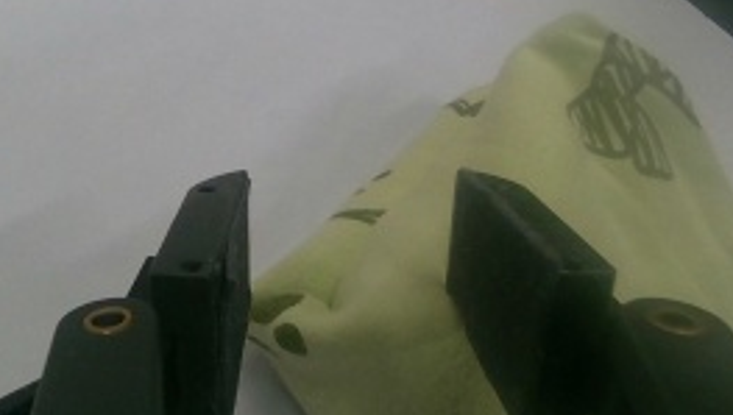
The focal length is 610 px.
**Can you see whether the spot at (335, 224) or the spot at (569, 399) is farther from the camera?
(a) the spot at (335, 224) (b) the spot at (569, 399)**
a

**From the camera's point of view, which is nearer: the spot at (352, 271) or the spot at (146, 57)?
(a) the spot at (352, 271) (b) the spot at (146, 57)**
a

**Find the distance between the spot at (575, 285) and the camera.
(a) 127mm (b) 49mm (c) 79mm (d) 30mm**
c

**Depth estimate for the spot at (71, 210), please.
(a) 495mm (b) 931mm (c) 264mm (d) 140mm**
d

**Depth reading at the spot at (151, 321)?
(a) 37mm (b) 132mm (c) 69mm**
c

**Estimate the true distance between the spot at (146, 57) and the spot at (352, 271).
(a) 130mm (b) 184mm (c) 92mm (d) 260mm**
c

